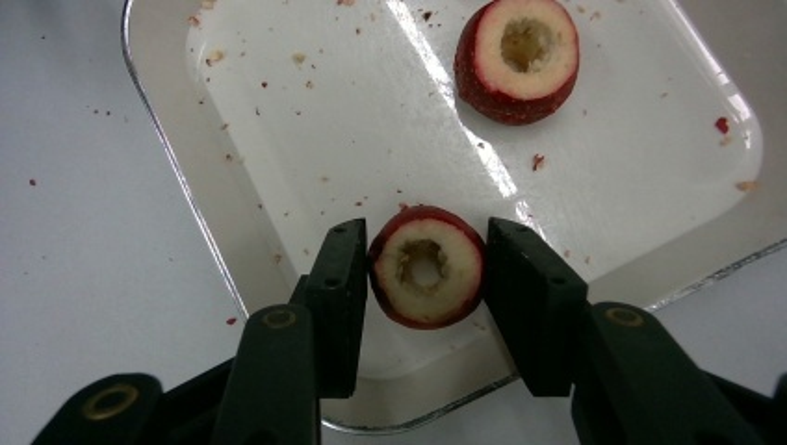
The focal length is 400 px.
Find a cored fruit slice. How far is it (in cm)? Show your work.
Pixel: (516, 49)
Edges: (455, 62), (578, 62)
Size in the image = 578 - 455 = 123 px
Physical size ≈ 2.8 cm
Distance = focal length · physical size / size in the image = 400 · 2.8 / 123 = 9.1 cm
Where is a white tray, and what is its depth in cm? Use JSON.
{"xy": [318, 130], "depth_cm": 12.2}
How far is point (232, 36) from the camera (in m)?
0.128
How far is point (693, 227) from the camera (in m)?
0.105
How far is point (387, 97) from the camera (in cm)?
11.9
